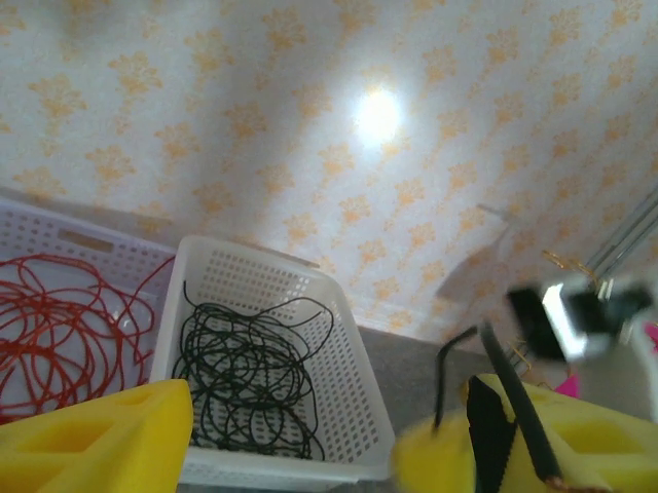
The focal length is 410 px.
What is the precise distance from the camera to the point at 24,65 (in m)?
0.457

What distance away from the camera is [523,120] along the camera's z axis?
0.638m

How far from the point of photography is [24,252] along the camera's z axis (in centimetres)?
52.7

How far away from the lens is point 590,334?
17.5 cm

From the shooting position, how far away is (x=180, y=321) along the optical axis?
0.561 meters

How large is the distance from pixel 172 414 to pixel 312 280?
587mm

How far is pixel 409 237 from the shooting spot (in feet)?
2.354

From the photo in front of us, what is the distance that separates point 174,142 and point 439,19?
1.272ft

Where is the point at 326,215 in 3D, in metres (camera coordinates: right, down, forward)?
(0.004, -0.052, 0.655)

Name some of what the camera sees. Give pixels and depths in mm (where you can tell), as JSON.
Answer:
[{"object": "white basket", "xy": [355, 359], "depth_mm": 546}, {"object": "black cable", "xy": [247, 375]}, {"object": "black strand", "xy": [514, 395]}]

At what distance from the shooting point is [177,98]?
511mm

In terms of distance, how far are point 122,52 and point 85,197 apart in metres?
0.202

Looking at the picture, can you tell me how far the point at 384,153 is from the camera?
61.7cm

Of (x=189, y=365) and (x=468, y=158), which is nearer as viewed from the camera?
(x=189, y=365)

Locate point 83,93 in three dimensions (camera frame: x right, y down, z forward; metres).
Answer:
(-0.292, -0.187, 0.486)

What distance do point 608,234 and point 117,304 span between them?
0.916 m

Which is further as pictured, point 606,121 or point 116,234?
point 606,121
